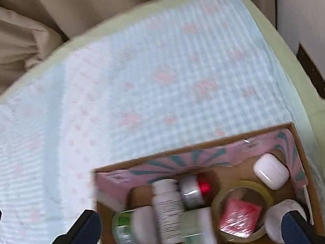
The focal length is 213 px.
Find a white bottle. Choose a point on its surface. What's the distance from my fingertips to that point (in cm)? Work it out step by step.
Where the fingertips would meet: pixel (191, 210), depth ~ 12.9 cm
White bottle: pixel (167, 210), depth ~ 32.5 cm
Ahead = object depth - fingertip depth = 32.5 - 12.9 = 19.6 cm
Right of the fingertips ~ -3.6 cm
Down from the fingertips ~ 5.7 cm
Straight-line distance = sqrt(ahead**2 + right**2 + down**2) = sqrt(19.6**2 + (-3.6)**2 + 5.7**2) = 20.7 cm
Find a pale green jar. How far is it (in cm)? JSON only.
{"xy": [196, 229], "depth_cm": 29.1}
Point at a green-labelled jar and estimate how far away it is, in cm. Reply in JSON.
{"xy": [127, 227], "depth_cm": 30.7}
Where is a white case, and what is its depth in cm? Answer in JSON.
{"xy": [271, 171], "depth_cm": 32.7}
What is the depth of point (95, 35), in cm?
58.0
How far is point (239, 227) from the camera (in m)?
0.247
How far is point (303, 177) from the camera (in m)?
0.260
